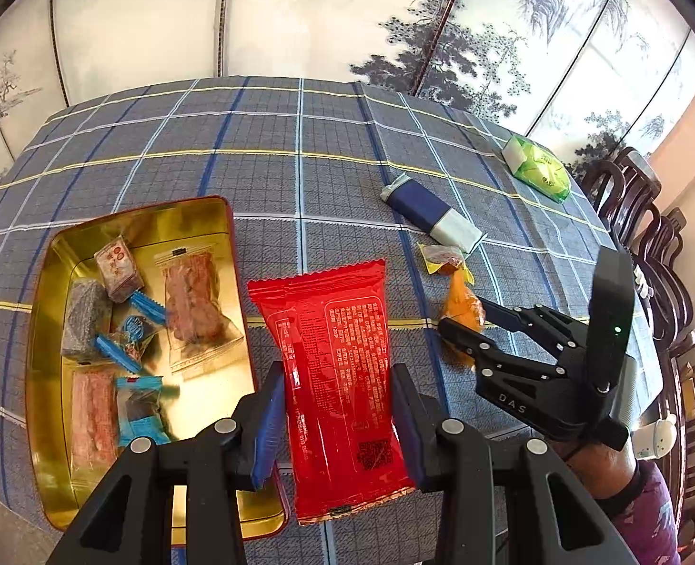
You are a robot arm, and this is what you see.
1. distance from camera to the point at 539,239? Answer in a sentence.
The distance from the camera to the point at 539,239 comes out to 36 centimetres.
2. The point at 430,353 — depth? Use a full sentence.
Judging by eye, the point at 430,353 is 24 centimetres from the camera.
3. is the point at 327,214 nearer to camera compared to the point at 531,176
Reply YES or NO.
YES.
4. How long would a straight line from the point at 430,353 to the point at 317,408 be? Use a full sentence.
Taking depth into account, the point at 430,353 and the point at 317,408 are 15 centimetres apart.
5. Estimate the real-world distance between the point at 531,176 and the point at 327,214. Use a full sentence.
Measured point to point, the point at 531,176 and the point at 327,214 are 40 centimetres apart.
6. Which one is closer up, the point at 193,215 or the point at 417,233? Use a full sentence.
Weighing the point at 193,215 against the point at 417,233 for camera distance, the nearer is the point at 193,215.
